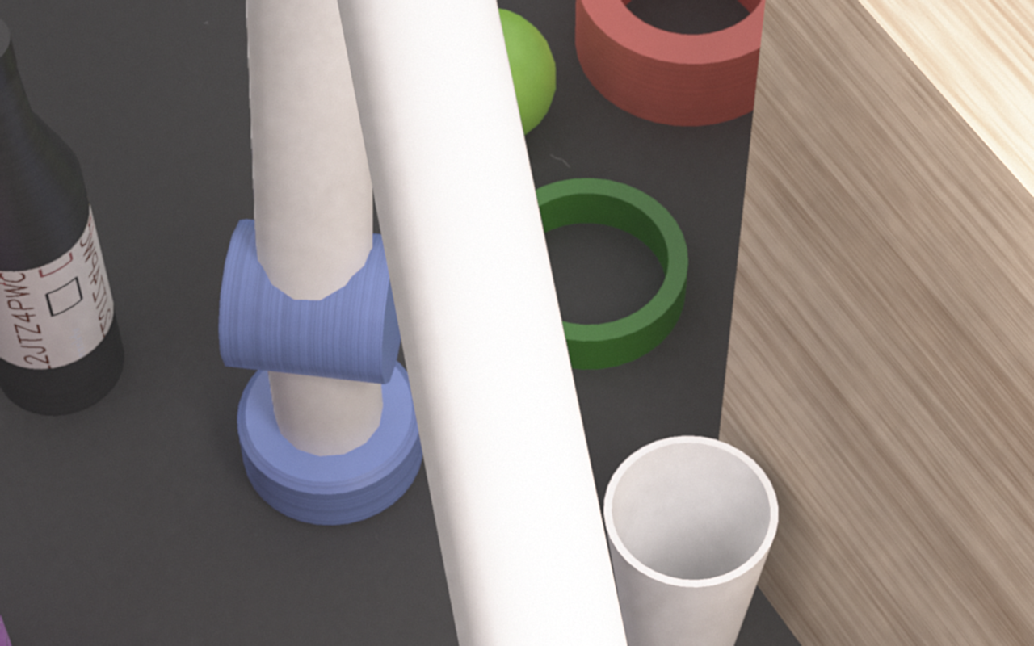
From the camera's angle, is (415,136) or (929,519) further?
(929,519)

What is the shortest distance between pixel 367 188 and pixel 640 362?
0.22m

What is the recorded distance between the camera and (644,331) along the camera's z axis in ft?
3.99

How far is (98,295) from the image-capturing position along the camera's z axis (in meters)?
1.17

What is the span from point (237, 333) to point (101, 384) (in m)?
0.15

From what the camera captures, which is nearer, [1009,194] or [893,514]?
[1009,194]

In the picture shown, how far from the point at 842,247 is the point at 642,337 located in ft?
0.99

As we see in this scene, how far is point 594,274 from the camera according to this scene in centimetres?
125.9

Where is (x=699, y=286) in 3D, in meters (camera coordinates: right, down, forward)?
(0.087, -0.017, 1.254)

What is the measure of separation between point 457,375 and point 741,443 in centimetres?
35.7

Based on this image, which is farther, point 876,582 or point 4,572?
point 4,572

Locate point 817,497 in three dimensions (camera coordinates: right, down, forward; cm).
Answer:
(12.0, 6.9, 105.1)

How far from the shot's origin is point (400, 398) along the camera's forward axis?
117.8cm

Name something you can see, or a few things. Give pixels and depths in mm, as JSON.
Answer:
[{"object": "cup", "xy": [687, 536], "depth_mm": 1136}]

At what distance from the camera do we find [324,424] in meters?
1.14

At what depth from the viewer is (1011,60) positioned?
2.677ft

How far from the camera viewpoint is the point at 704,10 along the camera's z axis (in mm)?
1351

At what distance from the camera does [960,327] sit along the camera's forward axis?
86.9cm
